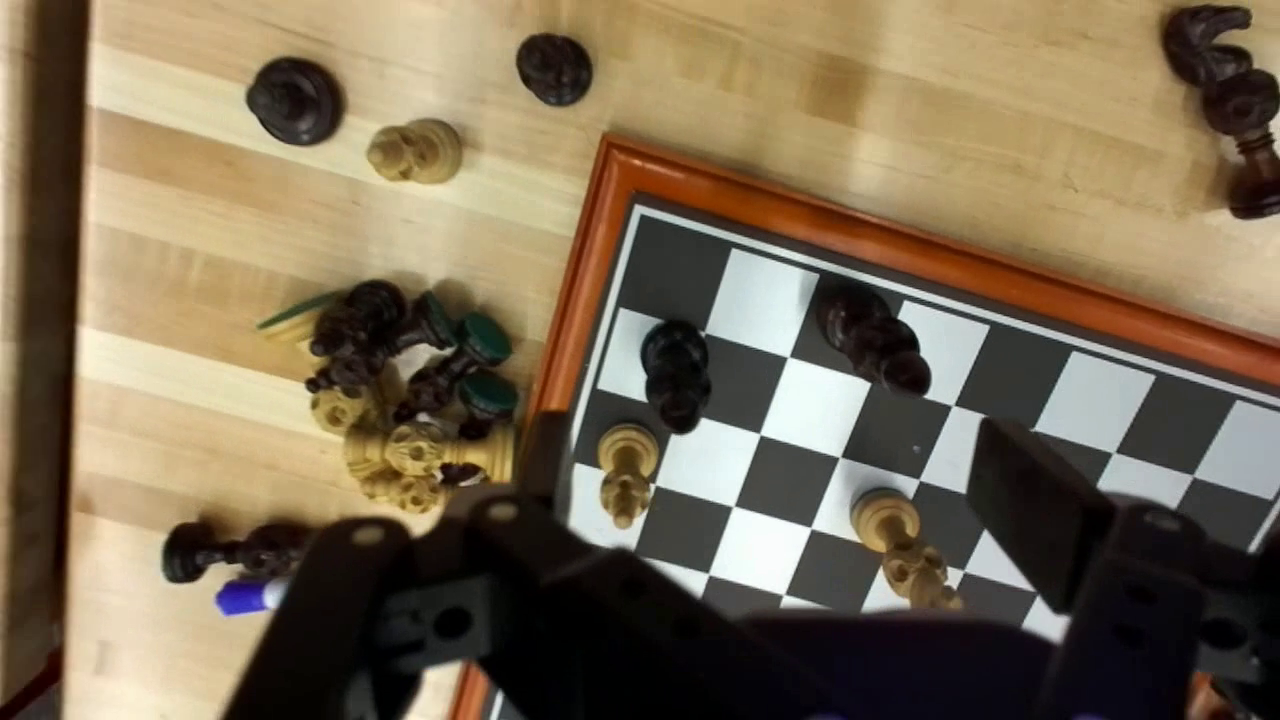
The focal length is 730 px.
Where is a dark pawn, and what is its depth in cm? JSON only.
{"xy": [673, 348], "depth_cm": 31.5}
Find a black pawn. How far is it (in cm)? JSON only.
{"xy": [295, 93], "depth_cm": 30.6}
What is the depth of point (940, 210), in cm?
32.9
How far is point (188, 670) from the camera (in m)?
0.411
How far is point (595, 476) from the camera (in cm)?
34.6
